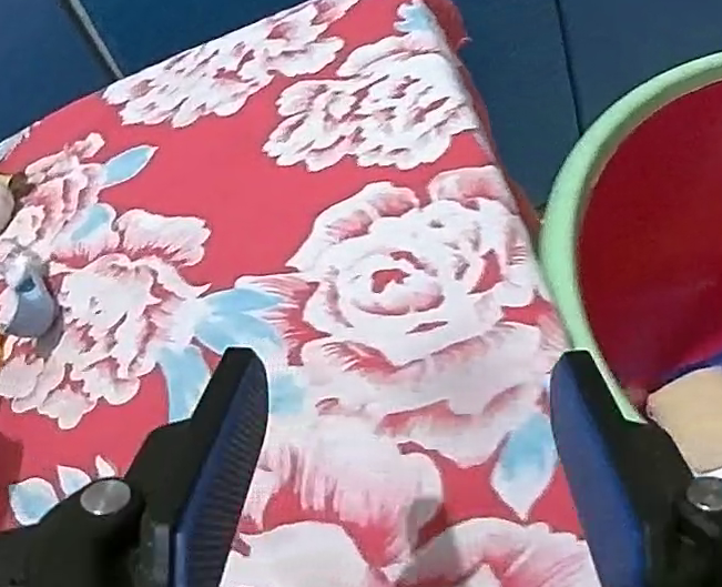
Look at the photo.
the spot at 227,334 z-depth: 26.0 cm
camera-to-spot at 79,348 distance: 28.5 cm
est. distance the spot at 241,119 to the spot at 298,228: 10.3 cm
more distant of the spot at 342,392 / the spot at 241,119: the spot at 241,119
